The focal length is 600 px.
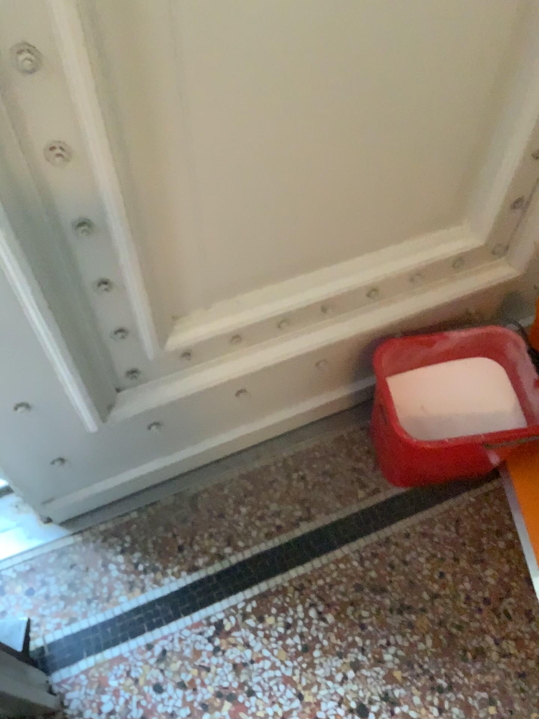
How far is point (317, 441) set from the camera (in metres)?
1.33

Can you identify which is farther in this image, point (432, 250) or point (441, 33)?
point (432, 250)

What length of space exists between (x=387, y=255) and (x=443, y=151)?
0.65 ft

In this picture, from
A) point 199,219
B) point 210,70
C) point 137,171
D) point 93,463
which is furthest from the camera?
point 93,463

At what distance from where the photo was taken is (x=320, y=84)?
2.31 ft

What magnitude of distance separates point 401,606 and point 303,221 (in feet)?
2.44

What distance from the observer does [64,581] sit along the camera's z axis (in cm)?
116

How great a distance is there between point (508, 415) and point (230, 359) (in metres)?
0.56

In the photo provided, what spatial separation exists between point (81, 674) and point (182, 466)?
0.41m

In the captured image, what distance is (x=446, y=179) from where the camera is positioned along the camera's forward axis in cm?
94

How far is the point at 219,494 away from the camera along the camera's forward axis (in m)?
1.26

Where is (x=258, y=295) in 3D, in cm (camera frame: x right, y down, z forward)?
(-2, -9, 97)

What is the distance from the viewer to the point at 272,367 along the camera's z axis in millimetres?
1139

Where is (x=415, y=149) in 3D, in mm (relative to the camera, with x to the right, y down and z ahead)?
(209, -288, 856)

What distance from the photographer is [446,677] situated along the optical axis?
107 centimetres

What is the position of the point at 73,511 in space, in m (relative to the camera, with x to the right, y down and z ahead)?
(-0.39, 0.32, 1.21)

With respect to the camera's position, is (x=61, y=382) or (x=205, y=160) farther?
(x=61, y=382)

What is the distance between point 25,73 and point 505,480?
112cm

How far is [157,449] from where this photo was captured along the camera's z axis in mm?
1192

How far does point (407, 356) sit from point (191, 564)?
59 centimetres

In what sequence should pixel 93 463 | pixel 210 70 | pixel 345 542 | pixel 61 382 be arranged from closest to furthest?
1. pixel 210 70
2. pixel 61 382
3. pixel 93 463
4. pixel 345 542

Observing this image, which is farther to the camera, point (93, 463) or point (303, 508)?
point (303, 508)

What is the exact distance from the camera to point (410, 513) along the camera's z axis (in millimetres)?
1242
